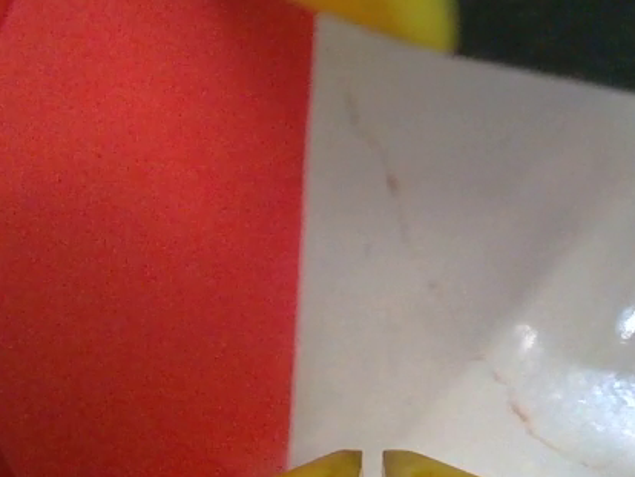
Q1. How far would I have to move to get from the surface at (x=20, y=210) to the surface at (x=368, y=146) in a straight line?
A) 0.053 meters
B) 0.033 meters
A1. A) 0.053 meters

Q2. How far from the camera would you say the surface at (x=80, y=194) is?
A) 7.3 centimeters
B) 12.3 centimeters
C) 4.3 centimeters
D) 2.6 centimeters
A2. A) 7.3 centimeters

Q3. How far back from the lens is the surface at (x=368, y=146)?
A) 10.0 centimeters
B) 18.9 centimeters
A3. A) 10.0 centimeters

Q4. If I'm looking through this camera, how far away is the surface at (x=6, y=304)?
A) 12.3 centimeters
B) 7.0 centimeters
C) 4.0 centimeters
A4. B) 7.0 centimeters

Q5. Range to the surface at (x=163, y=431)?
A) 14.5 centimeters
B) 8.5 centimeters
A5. B) 8.5 centimeters

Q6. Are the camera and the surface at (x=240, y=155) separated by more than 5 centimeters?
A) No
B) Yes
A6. B) Yes

